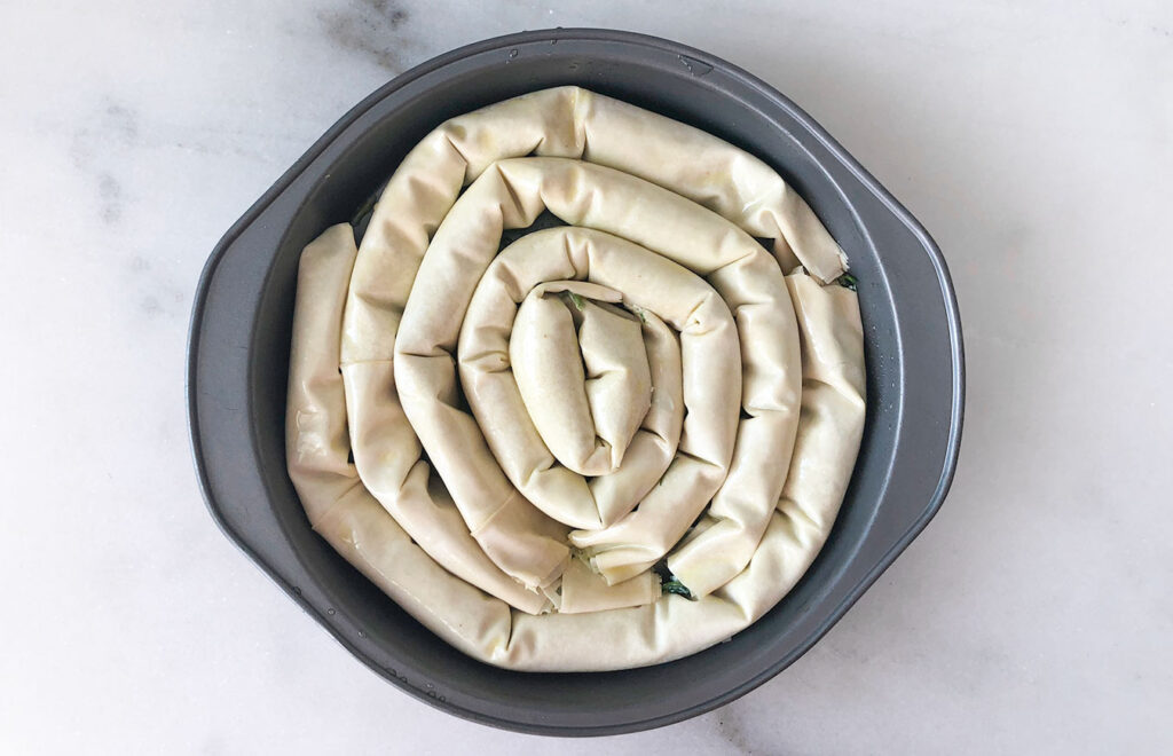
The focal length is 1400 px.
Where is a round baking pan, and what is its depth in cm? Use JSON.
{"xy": [362, 164], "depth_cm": 52.3}
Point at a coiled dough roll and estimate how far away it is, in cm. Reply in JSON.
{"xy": [577, 388], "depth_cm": 52.1}
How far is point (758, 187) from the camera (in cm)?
53.4
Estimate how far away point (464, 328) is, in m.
0.52
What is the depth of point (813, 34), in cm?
58.3
